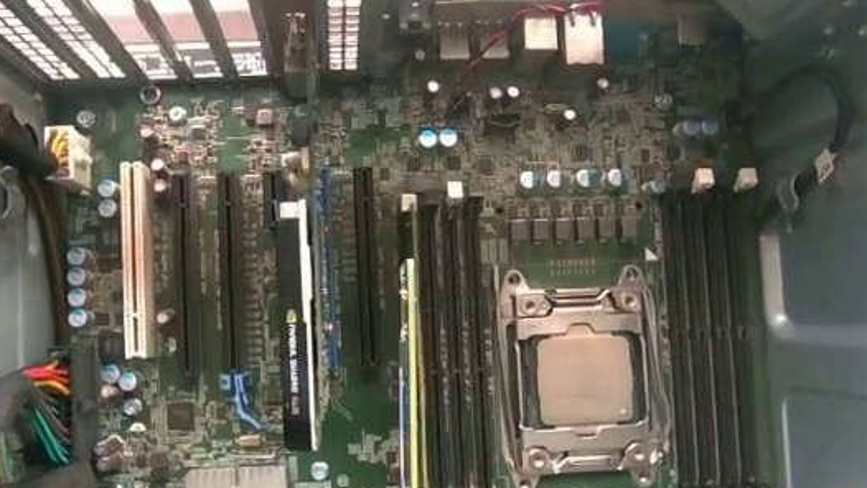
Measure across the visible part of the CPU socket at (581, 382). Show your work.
Real size ≈ 8.2 cm
Opposite edges: (575, 290), (587, 470)
Size in pixels = √((587 − 575)² + (470 − 290)²) = 180 px
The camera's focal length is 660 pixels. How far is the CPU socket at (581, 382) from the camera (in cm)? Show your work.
Depth = focal length × real size ÷ size in pixels = 660 × 8.2 ÷ 180 = 30.1 cm
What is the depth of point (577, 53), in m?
0.279
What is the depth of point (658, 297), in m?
0.306
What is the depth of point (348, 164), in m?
0.303
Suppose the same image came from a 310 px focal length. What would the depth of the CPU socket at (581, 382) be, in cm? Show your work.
Depth = focal length × real size ÷ size in pixels = 310 × 8.2 ÷ 180 = 14.1 cm
